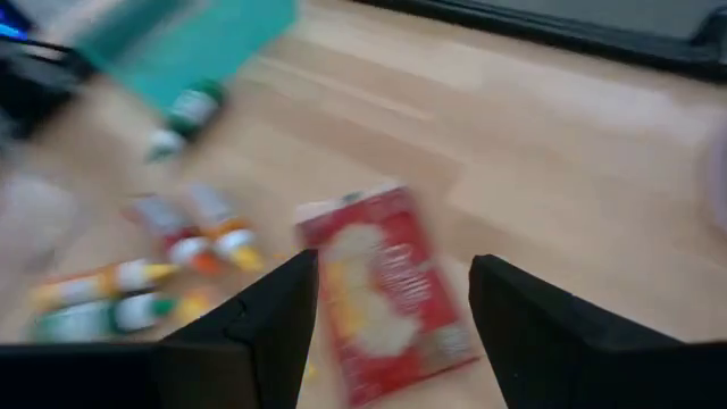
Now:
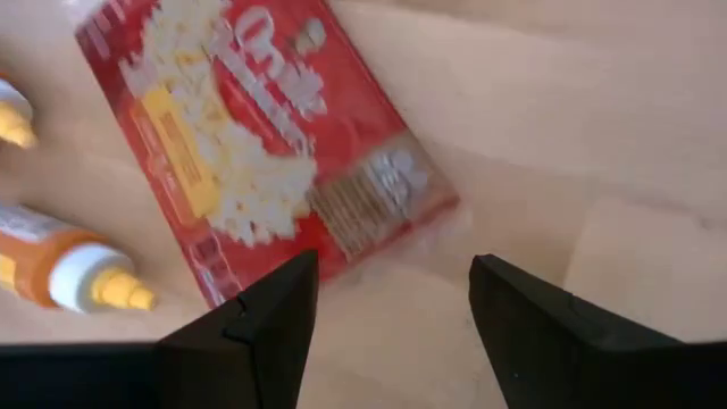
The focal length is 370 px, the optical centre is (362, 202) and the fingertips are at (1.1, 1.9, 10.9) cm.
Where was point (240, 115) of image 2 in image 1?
[379, 290]
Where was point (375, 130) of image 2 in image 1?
[448, 316]
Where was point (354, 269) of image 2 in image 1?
[425, 381]
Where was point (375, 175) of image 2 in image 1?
[445, 337]
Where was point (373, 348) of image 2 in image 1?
out of view
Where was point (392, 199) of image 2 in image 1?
[451, 350]
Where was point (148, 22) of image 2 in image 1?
[339, 231]
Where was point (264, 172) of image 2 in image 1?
[388, 321]
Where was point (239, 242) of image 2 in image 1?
[366, 353]
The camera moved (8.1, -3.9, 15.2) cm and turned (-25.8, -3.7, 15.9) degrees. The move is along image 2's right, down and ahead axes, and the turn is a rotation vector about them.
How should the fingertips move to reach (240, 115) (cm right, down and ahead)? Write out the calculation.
In image 1: (379, 290)
Lens distortion: small
Corrected for the turn = (379, 290) rotated by (25.8, 3.7, -15.9) degrees = (403, 111)
Parallax in x = 403 - 240 = 163 px
Pixels from centre = 403 - 362 = 41 px
Depth = (focal length · move right - pixels from centre · move ahead) / parallax = (370 · 8.1 - 41 · 15.2) / 163 = (2997 - 623.2) / 163 = 2373.8 / 163 = 14.6 cm
Right of the camera = (x - centre x) · depth / focal length = (240 - 362) · 14.6 / 370 = -4.8 cm
Down from the camera = (y - centre y) · depth / focal length = (115 - 202) · 14.6 / 370 = -3.4 cm
From the fingertips = (right, down, depth) - fingertips = (-4.8, -3.4, 14.6) - (1.1, 1.9, 10.9) = (-5.9, -5.3, 3.7) cm
Would the fingertips close on that exact spot? no
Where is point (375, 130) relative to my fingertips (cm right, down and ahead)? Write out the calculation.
In image 1: (448, 316)
Lens distortion: small
Corrected for the turn = (448, 316) rotated by (25.8, 3.7, -15.9) degrees = (477, 117)
Parallax in x = 477 - 375 = 102 px
Pixels from centre = 477 - 362 = 115 px
Depth = (focal length · move right - pixels from centre · move ahead) / parallax = (370 · 8.1 - 115 · 15.2) / 102 = (2997 - 1748) / 102 = 1249 / 102 = 12.2 cm
Right of the camera = (x - centre x) · depth / focal length = (375 - 362) · 12.2 / 370 = 0.4 cm
Down from the camera = (y - centre y) · depth / focal length = (130 - 202) · 12.2 / 370 = -2.4 cm
From the fingertips = (right, down, depth) - fingertips = (0.4, -2.4, 12.2) - (1.1, 1.9, 10.9) = (-0.7, -4.3, 1.3) cm
Would the fingertips close on that exact spot? no
